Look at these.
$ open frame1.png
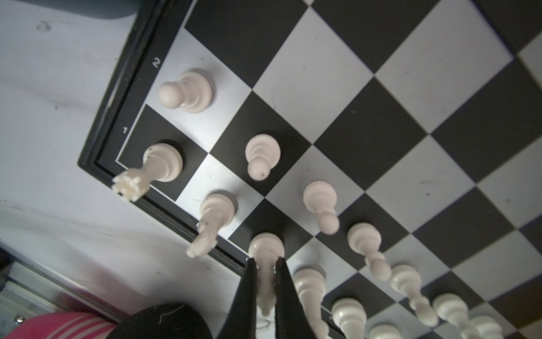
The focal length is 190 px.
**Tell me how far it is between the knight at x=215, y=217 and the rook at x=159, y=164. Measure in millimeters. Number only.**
34

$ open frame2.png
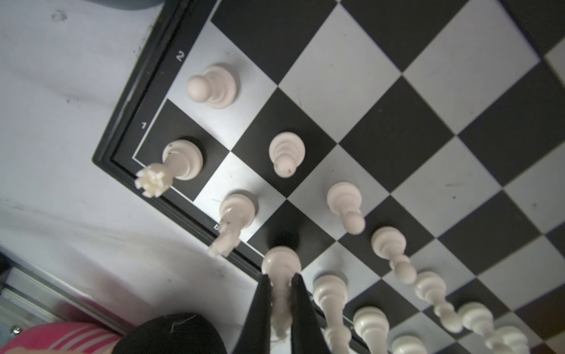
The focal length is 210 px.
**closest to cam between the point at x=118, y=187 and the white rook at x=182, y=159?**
white rook at x=182, y=159

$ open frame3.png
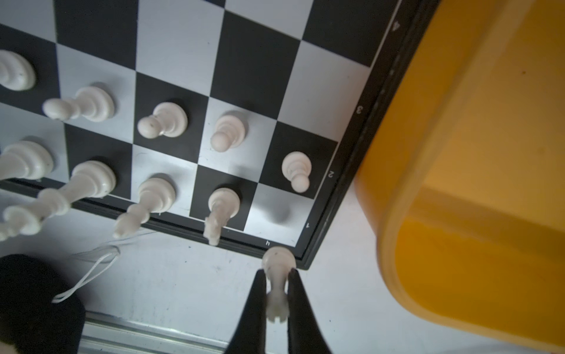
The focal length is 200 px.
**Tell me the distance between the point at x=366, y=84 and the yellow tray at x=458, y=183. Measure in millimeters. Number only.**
101

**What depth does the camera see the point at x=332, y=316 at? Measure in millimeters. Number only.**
189

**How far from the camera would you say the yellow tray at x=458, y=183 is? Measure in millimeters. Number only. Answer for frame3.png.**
134

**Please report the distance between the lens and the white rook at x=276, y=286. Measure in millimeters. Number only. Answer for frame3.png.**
86

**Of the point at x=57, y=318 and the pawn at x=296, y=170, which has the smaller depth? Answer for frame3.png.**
pawn at x=296, y=170

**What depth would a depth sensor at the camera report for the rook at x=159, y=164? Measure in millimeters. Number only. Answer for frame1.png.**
86

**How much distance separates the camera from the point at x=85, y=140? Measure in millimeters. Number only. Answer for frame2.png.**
122

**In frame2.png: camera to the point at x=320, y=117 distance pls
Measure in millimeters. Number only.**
91

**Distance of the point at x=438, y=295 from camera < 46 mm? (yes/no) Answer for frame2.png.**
no

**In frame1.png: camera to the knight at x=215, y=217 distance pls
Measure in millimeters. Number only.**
89

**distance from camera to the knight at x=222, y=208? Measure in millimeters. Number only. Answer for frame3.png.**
103

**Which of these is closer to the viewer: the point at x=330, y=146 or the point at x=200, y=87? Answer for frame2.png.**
point at x=200, y=87

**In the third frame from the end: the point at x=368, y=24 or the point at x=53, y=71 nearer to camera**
point at x=368, y=24

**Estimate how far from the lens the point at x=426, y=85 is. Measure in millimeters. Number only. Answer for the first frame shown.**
77

